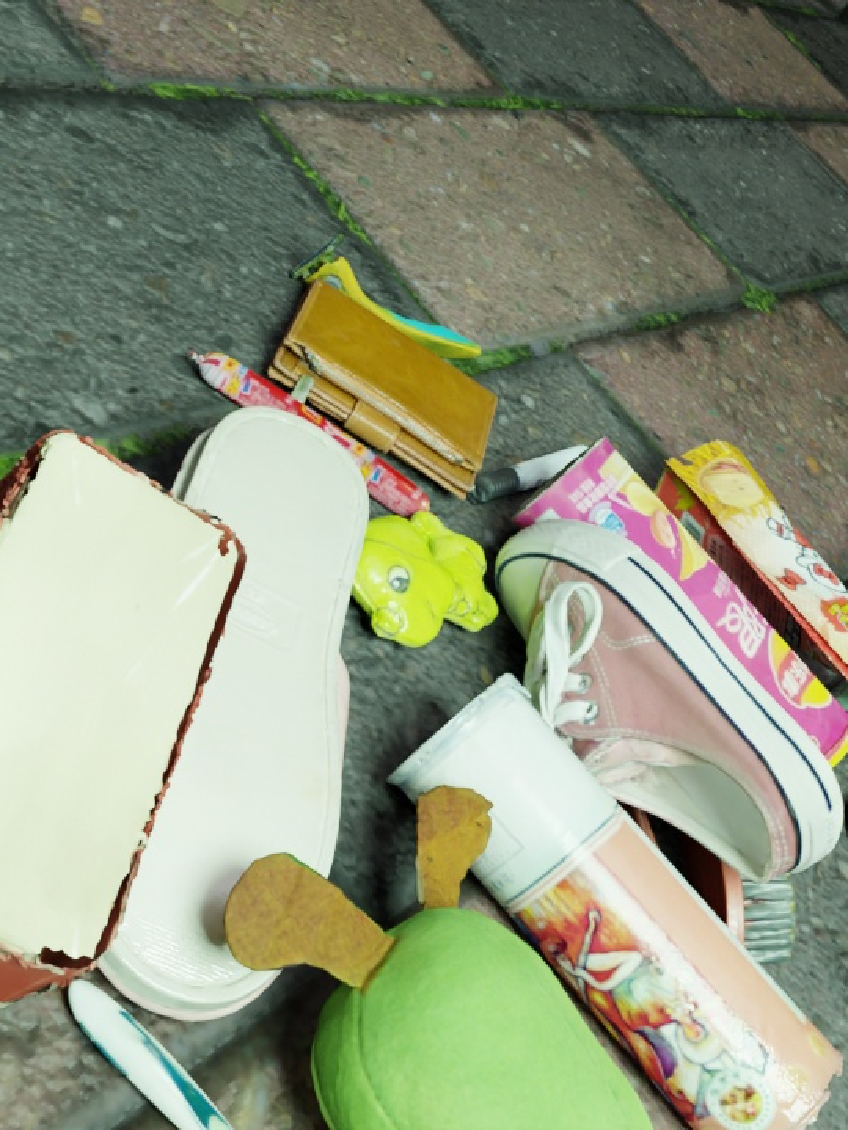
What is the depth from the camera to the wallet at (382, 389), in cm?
80.8
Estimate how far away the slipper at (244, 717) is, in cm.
57.4
